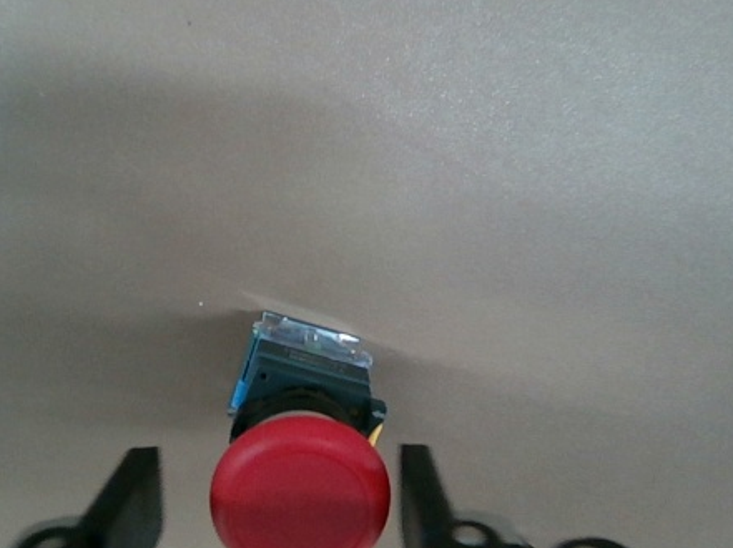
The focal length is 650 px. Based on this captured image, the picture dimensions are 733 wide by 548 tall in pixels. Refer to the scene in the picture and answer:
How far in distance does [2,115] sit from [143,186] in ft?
0.149

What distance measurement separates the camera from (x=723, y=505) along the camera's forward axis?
0.240 metres

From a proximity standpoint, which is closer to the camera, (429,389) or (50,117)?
(50,117)

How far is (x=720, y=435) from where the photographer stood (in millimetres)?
232

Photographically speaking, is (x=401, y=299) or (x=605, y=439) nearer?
(x=401, y=299)

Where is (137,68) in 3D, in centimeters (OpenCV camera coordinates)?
(-6.6, -5.9, 17.9)

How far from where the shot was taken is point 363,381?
178 mm

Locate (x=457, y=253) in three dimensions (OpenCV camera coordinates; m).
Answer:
(0.028, -0.007, 0.204)

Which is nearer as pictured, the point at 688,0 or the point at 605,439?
the point at 688,0

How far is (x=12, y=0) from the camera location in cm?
17.0

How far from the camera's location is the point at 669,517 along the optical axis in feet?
0.783

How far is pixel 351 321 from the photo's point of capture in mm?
207

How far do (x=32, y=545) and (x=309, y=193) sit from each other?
0.117 metres

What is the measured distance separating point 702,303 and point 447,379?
0.284ft

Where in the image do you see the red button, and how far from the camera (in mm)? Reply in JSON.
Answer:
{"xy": [301, 490], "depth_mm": 134}

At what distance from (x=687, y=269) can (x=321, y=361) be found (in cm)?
12.3

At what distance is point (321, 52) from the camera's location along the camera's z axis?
7.22 inches

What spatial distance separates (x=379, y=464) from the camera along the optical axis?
139mm
